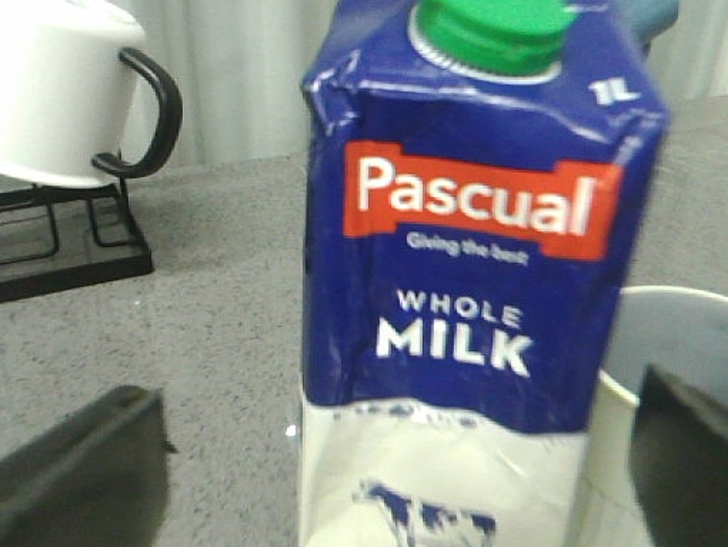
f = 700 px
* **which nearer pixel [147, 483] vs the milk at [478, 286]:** pixel [147, 483]
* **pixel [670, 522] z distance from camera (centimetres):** 9.1
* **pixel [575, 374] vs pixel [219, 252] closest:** pixel [575, 374]
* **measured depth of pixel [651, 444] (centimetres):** 9.7
